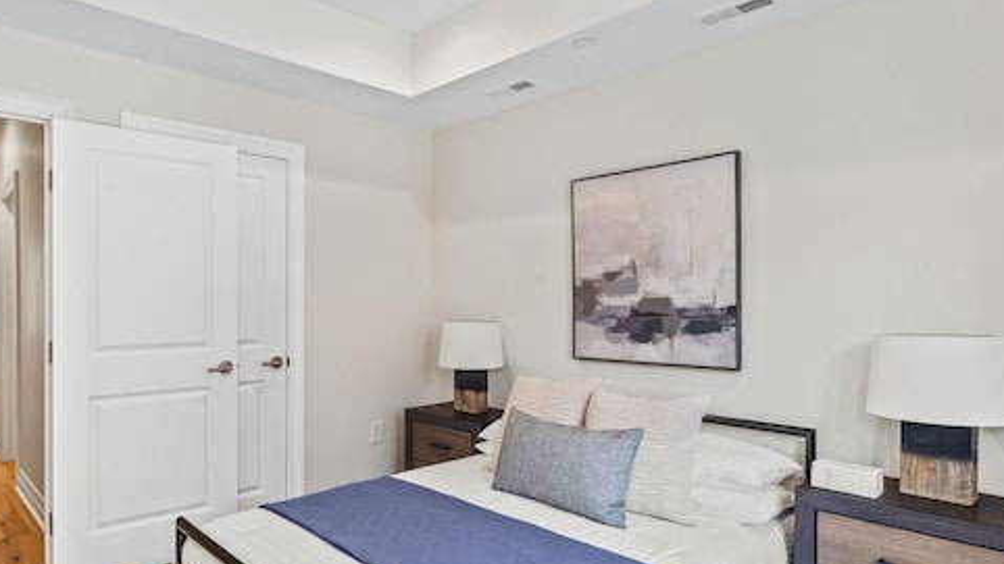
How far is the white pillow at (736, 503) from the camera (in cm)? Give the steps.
Edge pixels: (694, 505), (792, 504)
True size: about 36.8 cm
Apparent size = sqrt((792 - 694)^2 + (505 - 504)^2) = 98 px
Focal length: about 660 px
Distance = focal length * true size / apparent size = 660 * 36.8 / 98 = 247.8 cm
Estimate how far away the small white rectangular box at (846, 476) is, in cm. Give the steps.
Edge pixels: (810, 472), (884, 485)
True size: about 25.7 cm
Apparent size = sqrt((884 - 810)^2 + (485 - 472)^2) = 75 px
Distance = focal length * true size / apparent size = 660 * 25.7 / 75 = 226.2 cm
